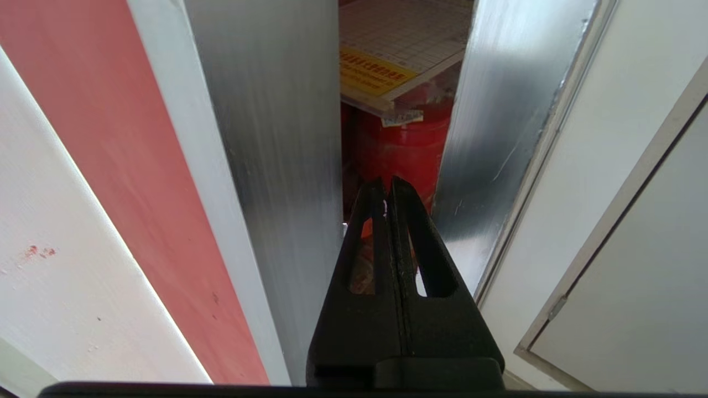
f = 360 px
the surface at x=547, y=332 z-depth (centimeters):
105.5
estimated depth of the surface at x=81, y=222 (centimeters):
25.4
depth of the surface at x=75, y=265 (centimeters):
26.3
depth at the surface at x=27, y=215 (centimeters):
22.9
